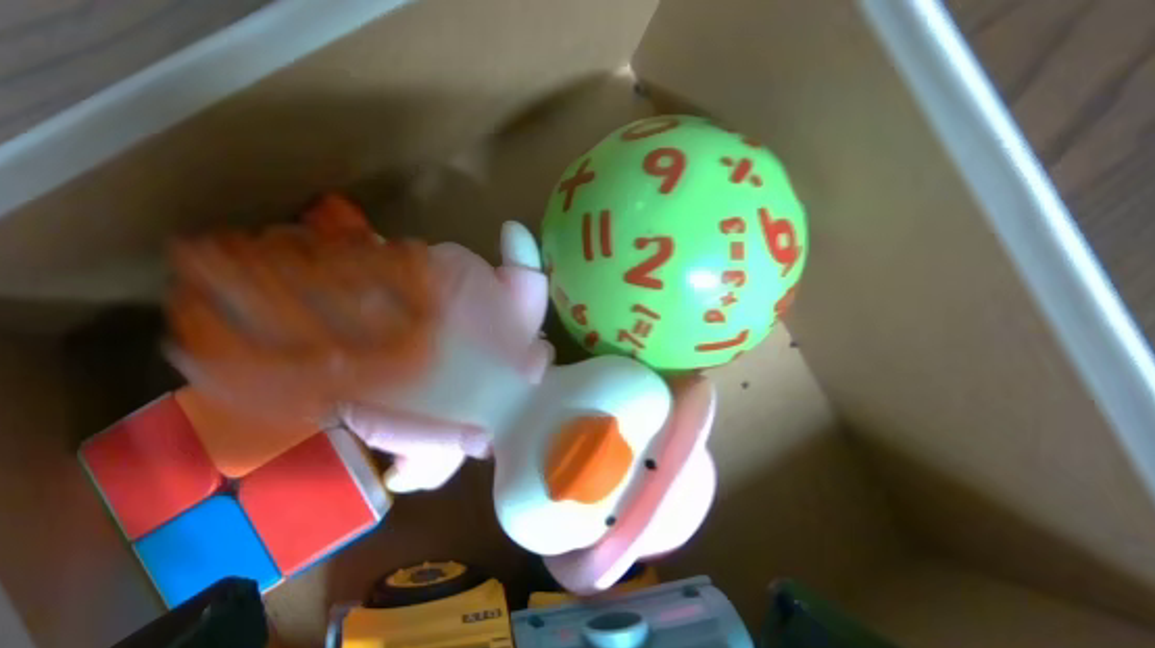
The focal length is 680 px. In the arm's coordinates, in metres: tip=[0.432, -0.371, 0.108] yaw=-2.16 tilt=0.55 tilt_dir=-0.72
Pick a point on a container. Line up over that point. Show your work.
Container: at (937, 440)
Spot straight below the gripper: (467, 522)
Gap right in the picture ~ 0.115 m
Gap up in the picture ~ 0.025 m
Picture right, in the arm's axes = (cos(yaw), sin(yaw)) = (cos(-2.16), sin(-2.16)) = (-0.556, -0.831)
Picture up, in the arm's axes = (-sin(yaw), cos(yaw)) = (0.831, -0.556)
Move = gap right * picture right + gap up * picture up = 0.115 * (-0.556, -0.831) + 0.025 * (0.831, -0.556) = (-0.043, -0.109) m
New position = tip + move = (0.432, -0.371) + (-0.043, -0.109) = (0.389, -0.480) m
Distance to move = sqrt((-0.043)**2 + (-0.109)**2) = 0.117 m
Lined up before the move (within 0.02 m)? 0.117 >= 0.02, so no
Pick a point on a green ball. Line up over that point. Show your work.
Green ball: at (672, 228)
Spot straight below the gripper: (467, 522)
Gap right in the picture ~ 0.039 m
Gap up in the picture ~ 0.069 m
Picture right, in the arm's axes = (cos(yaw), sin(yaw)) = (cos(-2.16), sin(-2.16)) = (-0.556, -0.831)
Picture up, in the arm's axes = (-sin(yaw), cos(yaw)) = (0.831, -0.556)
Move = gap right * picture right + gap up * picture up = 0.039 * (-0.556, -0.831) + 0.069 * (0.831, -0.556) = (0.036, -0.071) m
New position = tip + move = (0.432, -0.371) + (0.036, -0.071) = (0.468, -0.442) m
Distance to move = sqrt(0.036**2 + (-0.071)**2) = 0.080 m
Lined up before the move (within 0.02 m)? 0.080 >= 0.02, so no
